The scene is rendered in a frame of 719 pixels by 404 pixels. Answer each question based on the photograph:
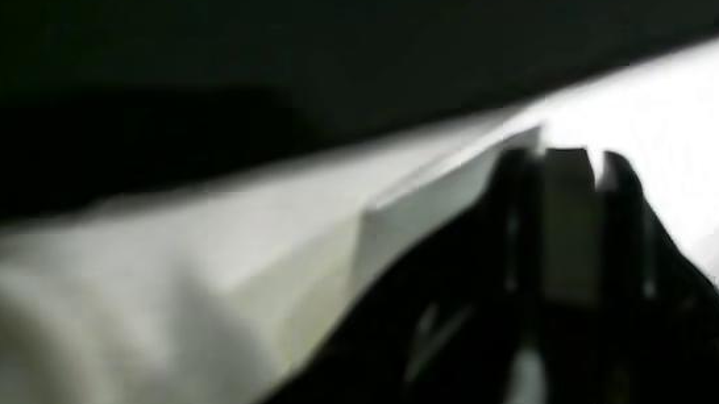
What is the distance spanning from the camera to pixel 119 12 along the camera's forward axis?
0.153m

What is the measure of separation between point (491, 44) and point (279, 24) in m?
0.057

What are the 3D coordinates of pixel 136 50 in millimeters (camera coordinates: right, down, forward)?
(-40, -28, 153)

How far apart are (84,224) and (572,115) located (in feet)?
0.416

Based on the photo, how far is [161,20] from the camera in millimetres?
156

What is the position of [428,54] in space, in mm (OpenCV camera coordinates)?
(18, -37, 184)

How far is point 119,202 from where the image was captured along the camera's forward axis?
0.493 feet

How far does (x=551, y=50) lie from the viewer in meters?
0.203

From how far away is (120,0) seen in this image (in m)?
0.153

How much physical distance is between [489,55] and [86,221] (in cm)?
10.2

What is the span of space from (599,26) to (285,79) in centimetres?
10.4

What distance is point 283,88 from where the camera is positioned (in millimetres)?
165

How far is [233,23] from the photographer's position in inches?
6.37

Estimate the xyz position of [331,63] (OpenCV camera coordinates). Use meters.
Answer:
(-0.005, -0.031, 0.171)

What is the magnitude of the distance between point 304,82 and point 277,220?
31 mm

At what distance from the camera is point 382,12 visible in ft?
0.585

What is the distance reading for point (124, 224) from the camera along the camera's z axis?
5.92 inches
